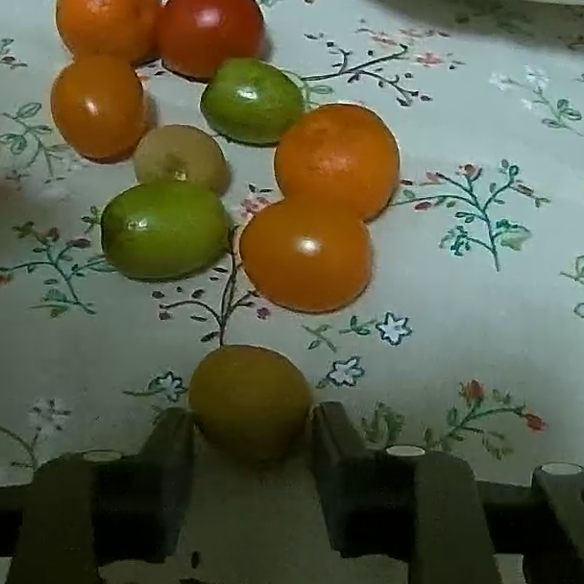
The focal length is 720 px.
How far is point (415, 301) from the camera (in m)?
0.194
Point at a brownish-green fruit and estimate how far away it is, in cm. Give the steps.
Position in the image: (250, 401)
Edge pixels: (223, 453), (274, 350)
Apparent size = √((274 − 223)² + (453 − 350)²) = 115 px
True size ≈ 2.4 cm
Distance from the camera = focal length × true size / apparent size = 720 × 2.4 / 115 = 15.0 cm
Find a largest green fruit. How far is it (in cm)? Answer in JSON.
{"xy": [165, 231], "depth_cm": 19.1}
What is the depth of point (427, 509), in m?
0.082
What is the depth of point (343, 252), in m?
0.185
